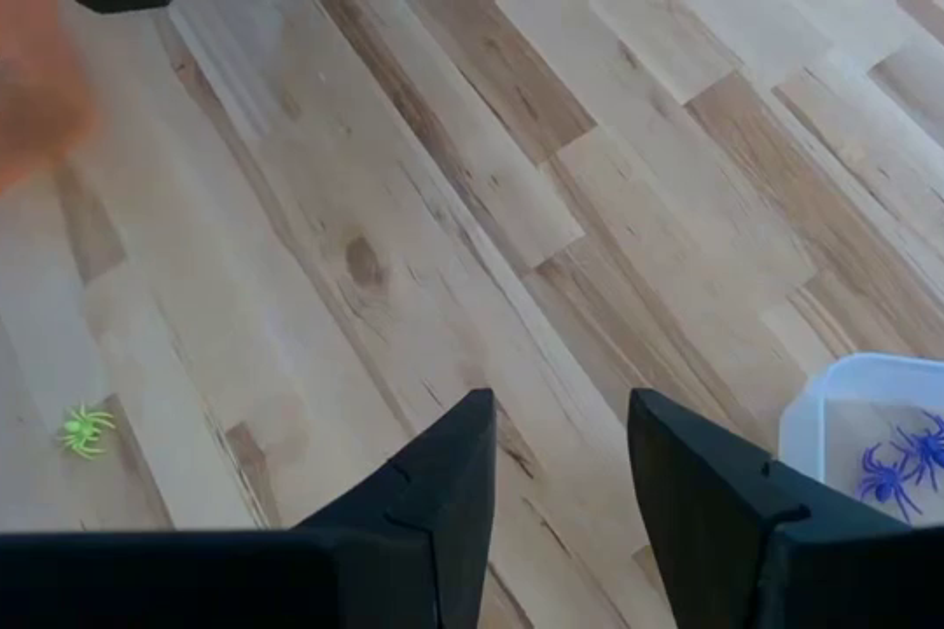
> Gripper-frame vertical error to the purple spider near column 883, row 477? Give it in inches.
4.2 inches down in the wrist view.
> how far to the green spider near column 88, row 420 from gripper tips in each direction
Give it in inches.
Looks like 9.9 inches to the left, 4.3 inches down and 6.9 inches forward.
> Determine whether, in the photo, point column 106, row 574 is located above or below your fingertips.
In the photo, point column 106, row 574 is below the fingertips.
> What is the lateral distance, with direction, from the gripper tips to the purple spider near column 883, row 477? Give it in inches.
That's 6.2 inches to the right.
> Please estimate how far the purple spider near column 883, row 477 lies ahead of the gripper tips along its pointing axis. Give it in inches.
The purple spider near column 883, row 477 is 4.7 inches ahead.
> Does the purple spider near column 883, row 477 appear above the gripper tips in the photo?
No.
